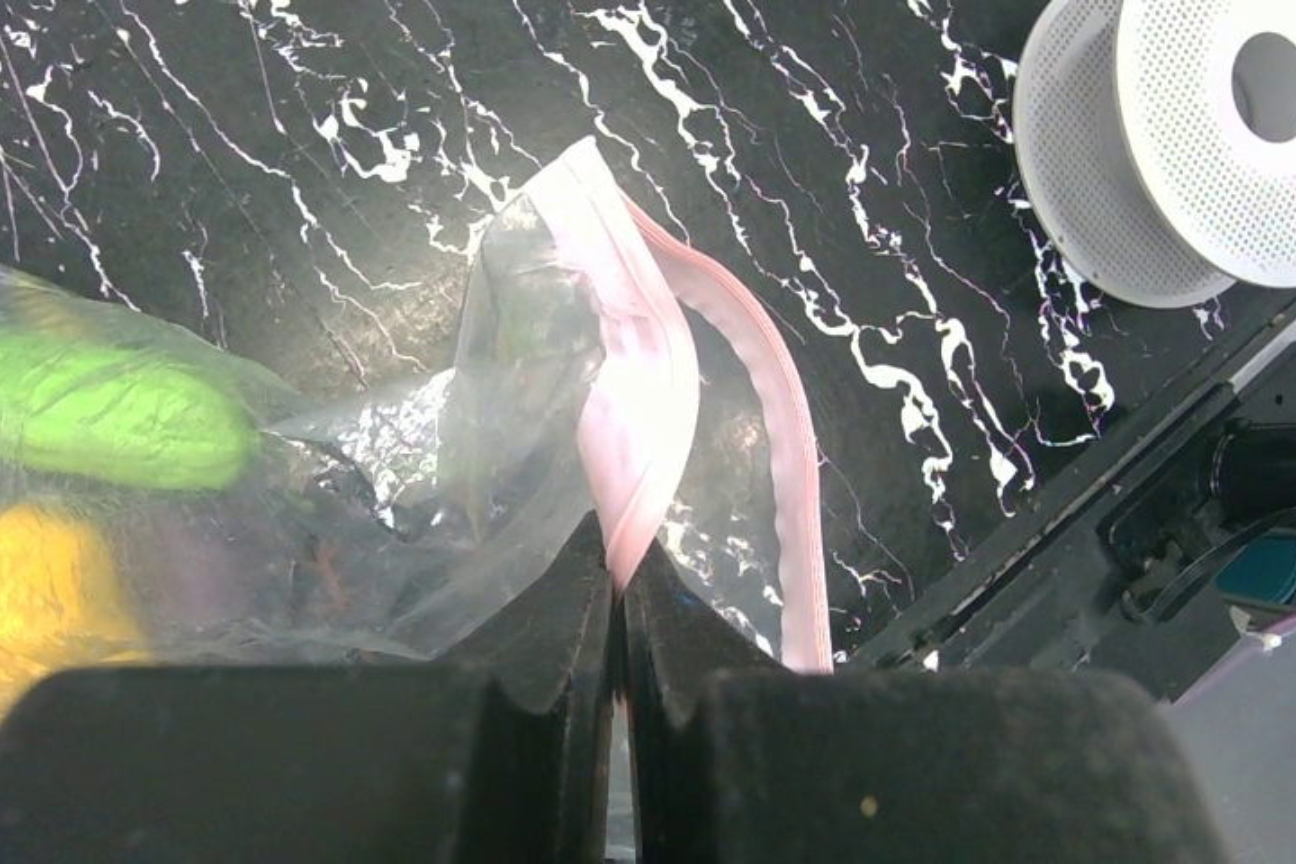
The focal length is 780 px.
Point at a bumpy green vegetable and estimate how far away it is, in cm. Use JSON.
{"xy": [99, 413], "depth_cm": 25.4}
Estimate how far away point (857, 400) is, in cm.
39.4
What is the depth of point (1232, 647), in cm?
46.0
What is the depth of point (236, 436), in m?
0.278
